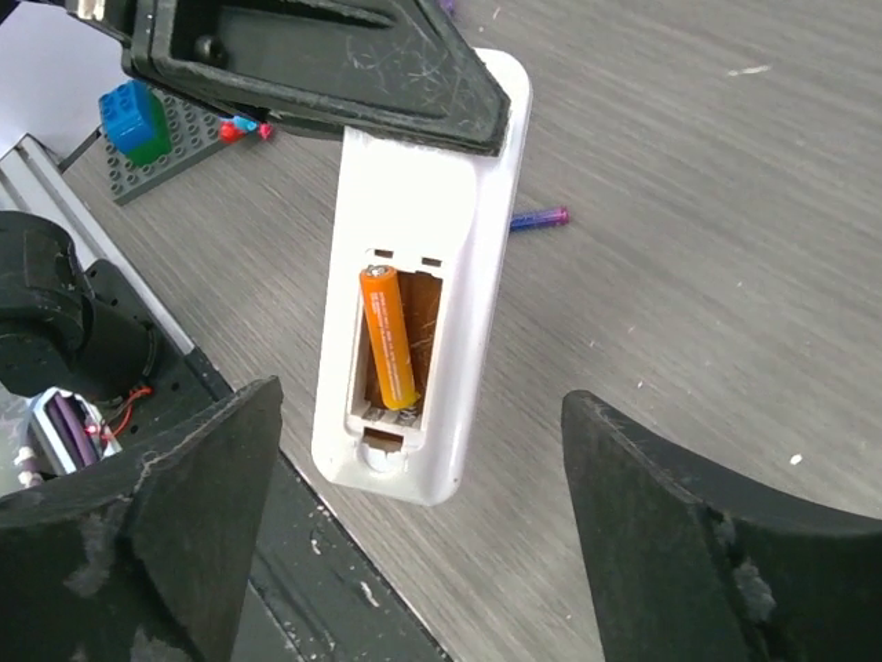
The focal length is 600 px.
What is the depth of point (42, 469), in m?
0.423
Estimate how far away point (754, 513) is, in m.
0.072
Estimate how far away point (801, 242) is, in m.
0.324
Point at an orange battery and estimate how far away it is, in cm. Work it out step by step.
Pixel: (381, 276)
Endpoints: (376, 266), (400, 408)
Apparent size = sqrt((400 - 376)^2 + (408 - 266)^2) = 144 px
True size: about 4.1 cm
Distance = focal length * true size / apparent size = 600 * 4.1 / 144 = 17.1 cm
